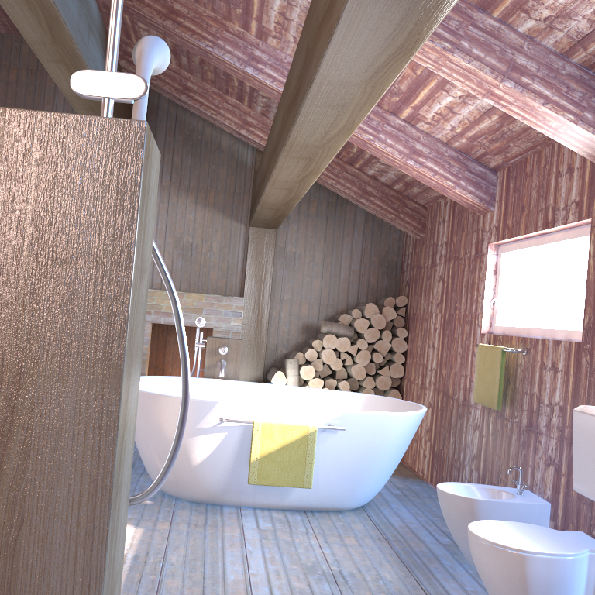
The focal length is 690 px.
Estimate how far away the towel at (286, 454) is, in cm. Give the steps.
Endpoints: (250, 453), (314, 459)
True size ≈ 36.4 cm
Size in pixels = √((314 − 250)² + (459 − 453)²) = 64 px
Distance from the camera = focal length × true size / size in pixels = 690 × 36.4 / 64 = 392.4 cm
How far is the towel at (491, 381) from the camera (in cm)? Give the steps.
Endpoints: (491, 345), (487, 406)
True size ≈ 36.4 cm
Size in pixels = √((491 − 487)² + (406 − 345)²) = 61 px
Distance from the camera = focal length × true size / size in pixels = 690 × 36.4 / 61 = 411.7 cm
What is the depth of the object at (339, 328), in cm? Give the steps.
Endpoints: (320, 327), (355, 332)
True size ≈ 31.7 cm
Size in pixels = √((355 − 320)² + (332 − 327)²) = 35 px
Distance from the camera = focal length × true size / size in pixels = 690 × 31.7 / 35 = 624.9 cm
